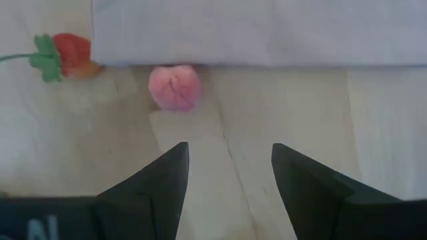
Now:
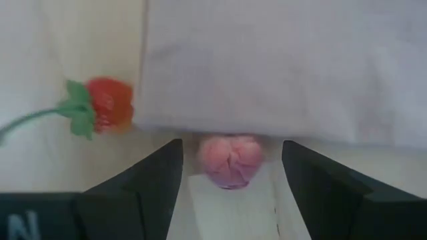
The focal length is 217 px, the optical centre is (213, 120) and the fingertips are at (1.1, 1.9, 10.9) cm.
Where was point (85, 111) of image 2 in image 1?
[52, 57]
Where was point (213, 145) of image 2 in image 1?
[158, 75]
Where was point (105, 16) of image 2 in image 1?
out of view
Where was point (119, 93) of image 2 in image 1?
[79, 44]
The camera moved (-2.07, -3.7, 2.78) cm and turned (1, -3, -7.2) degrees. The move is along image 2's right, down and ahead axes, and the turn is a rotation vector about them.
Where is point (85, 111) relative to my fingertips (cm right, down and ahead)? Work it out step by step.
Match in image 1: (52, 57)
Lens distortion: small
Corrected for the turn = (52, 57) rotated by (-1, 3, 7.2) degrees = (78, 45)
Parallax in y = 45 - 111 = -66 px
Pixels from centre = 45 - 120 = -75 px
Depth = (focal length · move down - pixels from centre · move ahead) / parallax = (217 · (-3.7) - (-75) · 2.78) / (-66) = (-802.9 - (-208.5)) / (-66) = -594.4 / (-66) = 9.0 cm
Right of the camera = (x - centre x) · depth / focal length = (85 - 213) · 9.0 / 217 = -5.3 cm
Down from the camera = (y - centre y) · depth / focal length = (111 - 120) · 9.0 / 217 = -0.4 cm
Offset = (right, down, depth) - fingertips = (-5.3, -0.4, 9.0) - (1.1, 1.9, 10.9) = (-6.4, -2.3, -1.9) cm
Would the fingertips close on that exact spot? no
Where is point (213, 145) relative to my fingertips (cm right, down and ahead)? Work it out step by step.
Match in image 1: (158, 75)
Lens distortion: small
Corrected for the turn = (158, 75) rotated by (-1, 3, 7.2) degrees = (176, 74)
Parallax in y = 74 - 145 = -71 px
Pixels from centre = 74 - 120 = -46 px
Depth = (focal length · move down - pixels from centre · move ahead) / parallax = (217 · (-3.7) - (-46) · 2.78) / (-71) = (-802.9 - (-127.88)) / (-71) = -675.02 / (-71) = 9.5 cm
Right of the camera = (x - centre x) · depth / focal length = (213 - 213) · 9.5 / 217 = 0.0 cm
Down from the camera = (y - centre y) · depth / focal length = (145 - 120) · 9.5 / 217 = 1.1 cm
Offset = (right, down, depth) - fingertips = (0.0, 1.1, 9.5) - (1.1, 1.9, 10.9) = (-1.1, -0.8, -1.4) cm
Would the fingertips close on that exact spot? maybe
